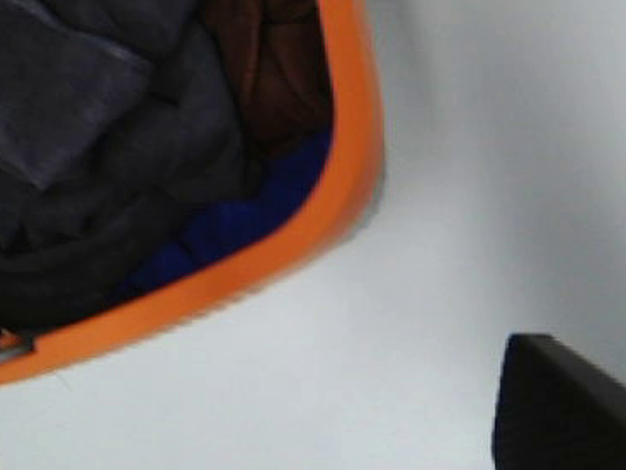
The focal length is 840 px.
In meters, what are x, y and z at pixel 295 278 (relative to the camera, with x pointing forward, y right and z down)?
(0.426, -0.009, 0.022)

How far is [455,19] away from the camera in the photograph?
1.360 feet

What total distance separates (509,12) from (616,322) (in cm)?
15.1

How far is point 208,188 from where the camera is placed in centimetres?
36.3

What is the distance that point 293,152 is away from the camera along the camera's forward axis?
14.83 inches

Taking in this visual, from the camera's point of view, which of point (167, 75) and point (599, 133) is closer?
point (167, 75)

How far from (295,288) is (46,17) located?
0.177m

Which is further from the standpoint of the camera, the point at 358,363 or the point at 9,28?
the point at 358,363

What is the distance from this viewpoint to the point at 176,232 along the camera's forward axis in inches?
15.22

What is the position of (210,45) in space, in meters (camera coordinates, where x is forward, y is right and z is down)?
(0.355, -0.044, -0.082)

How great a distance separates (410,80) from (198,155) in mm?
125

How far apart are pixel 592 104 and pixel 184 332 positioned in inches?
8.96

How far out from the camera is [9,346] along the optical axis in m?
0.246

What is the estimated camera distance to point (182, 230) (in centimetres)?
38.8

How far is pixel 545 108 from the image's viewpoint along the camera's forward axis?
1.330 ft

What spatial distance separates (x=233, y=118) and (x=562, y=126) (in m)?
0.158

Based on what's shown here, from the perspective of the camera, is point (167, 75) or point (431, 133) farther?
point (431, 133)

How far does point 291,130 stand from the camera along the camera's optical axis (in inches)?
14.37

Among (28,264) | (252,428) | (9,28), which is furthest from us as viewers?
(252,428)

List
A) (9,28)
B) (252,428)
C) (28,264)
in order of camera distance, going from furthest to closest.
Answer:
(252,428) > (28,264) > (9,28)

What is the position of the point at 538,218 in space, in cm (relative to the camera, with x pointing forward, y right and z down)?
(40.5, 10.4, -0.8)

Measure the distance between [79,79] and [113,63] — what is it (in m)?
0.015

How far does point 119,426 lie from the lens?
17.37 inches
